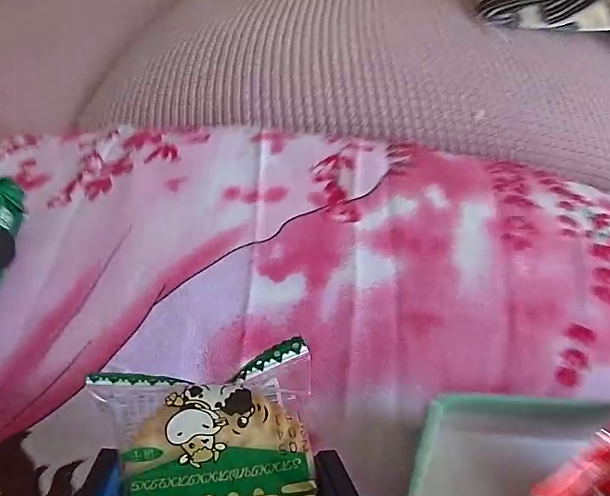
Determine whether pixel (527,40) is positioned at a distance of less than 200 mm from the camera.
no
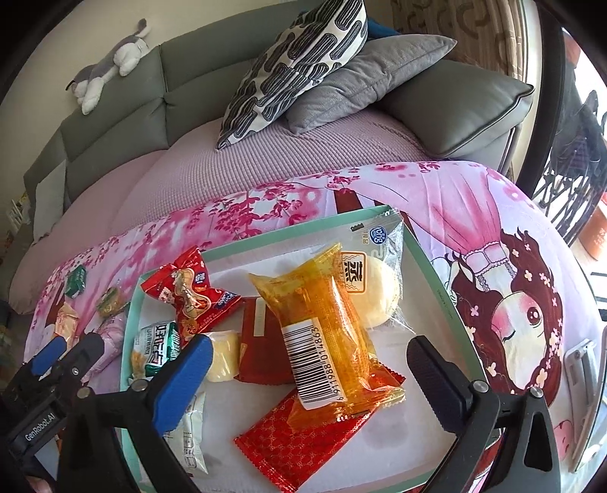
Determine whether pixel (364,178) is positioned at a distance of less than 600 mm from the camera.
yes
